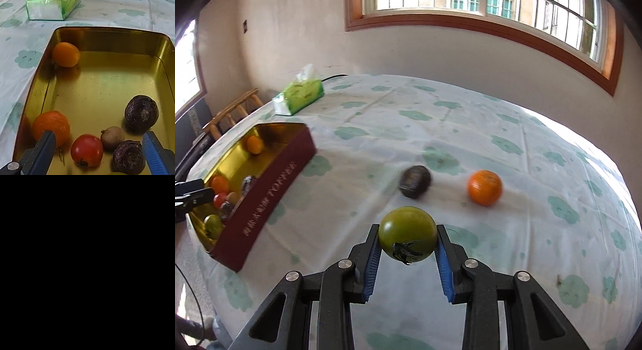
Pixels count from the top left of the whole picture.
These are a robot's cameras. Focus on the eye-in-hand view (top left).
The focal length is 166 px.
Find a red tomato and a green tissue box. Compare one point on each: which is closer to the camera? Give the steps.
Red tomato: pixel (87, 150), depth ~ 14.3 cm
Green tissue box: pixel (55, 2), depth ~ 30.2 cm
Compare the depths: 14.3 < 30.2
Answer: red tomato
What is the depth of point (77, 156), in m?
0.141
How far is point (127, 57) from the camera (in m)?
0.260
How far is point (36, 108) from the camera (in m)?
0.174
